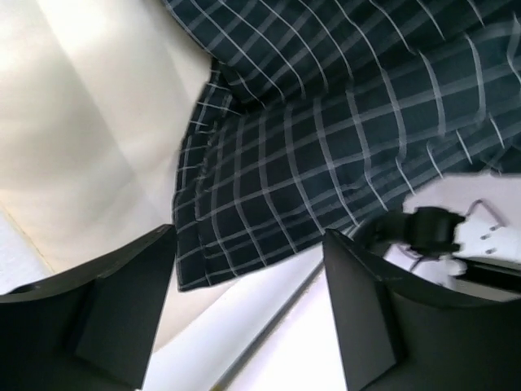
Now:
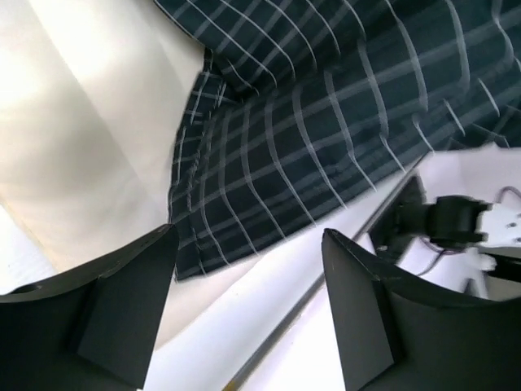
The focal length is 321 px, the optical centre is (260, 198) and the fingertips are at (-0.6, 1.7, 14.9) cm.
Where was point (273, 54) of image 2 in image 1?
[283, 71]
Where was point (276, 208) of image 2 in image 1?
[290, 223]
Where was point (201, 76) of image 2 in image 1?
[207, 87]
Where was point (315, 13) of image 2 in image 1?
[327, 36]
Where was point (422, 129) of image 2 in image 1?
[433, 155]
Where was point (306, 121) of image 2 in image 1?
[329, 140]
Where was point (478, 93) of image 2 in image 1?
[486, 126]
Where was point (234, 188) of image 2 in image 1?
[246, 200]
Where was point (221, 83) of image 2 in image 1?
[227, 94]
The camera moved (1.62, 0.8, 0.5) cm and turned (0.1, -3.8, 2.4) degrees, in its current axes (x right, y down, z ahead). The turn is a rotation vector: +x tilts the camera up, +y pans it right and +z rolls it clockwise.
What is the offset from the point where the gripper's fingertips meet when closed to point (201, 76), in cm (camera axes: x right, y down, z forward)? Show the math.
Match in image 1: (207, 87)
Lens distortion: small
Without the rotation = (207, 87) rotated by (-0.1, 3.8, -2.4) degrees = (224, 90)
Parallax in x = 224 − 201 = 23 px
Pixels from centre = 224 − 260 = -36 px
Depth = (focal length × move right − pixels from centre × move ahead) / parallax = (321 × 1.62 − (-36) × 0.5) / 23 = (520.02 − (-18)) / 23 = 538.02 / 23 = 23.4 cm
Right of the camera = (x − centre x) × depth / focal length = (201 − 260) × 23.4 / 321 = -4.3 cm
Down from the camera = (y − centre y) × depth / focal length = (76 − 198) × 23.4 / 321 = -8.9 cm
From the fingertips = (right, down, depth) − fingertips = (-4.3, -8.9, 23.4) − (-0.6, 1.7, 14.9) = (-3.7, -10.6, 8.5) cm
Would the fingertips close on that exact spot? no
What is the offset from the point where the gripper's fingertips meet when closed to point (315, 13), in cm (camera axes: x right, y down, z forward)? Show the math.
Match in image 1: (327, 36)
Lens distortion: small
Without the rotation = (327, 36) rotated by (-0.1, 3.8, -2.4) degrees = (342, 31)
Parallax in x = 342 − 315 = 27 px
Pixels from centre = 342 − 260 = 82 px
Depth = (focal length × move right − pixels from centre × move ahead) / parallax = (321 × 1.62 − 82 × 0.5) / 27 = (520.02 − 41) / 27 = 479.02 / 27 = 17.7 cm
Right of the camera = (x − centre x) × depth / focal length = (315 − 260) × 17.7 / 321 = 3.0 cm
Down from the camera = (y − centre y) × depth / focal length = (13 − 198) × 17.7 / 321 = -10.2 cm
From the fingertips = (right, down, depth) − fingertips = (3.0, -10.2, 17.7) − (-0.6, 1.7, 14.9) = (3.6, -11.9, 2.8) cm
Would the fingertips close on that exact spot? no
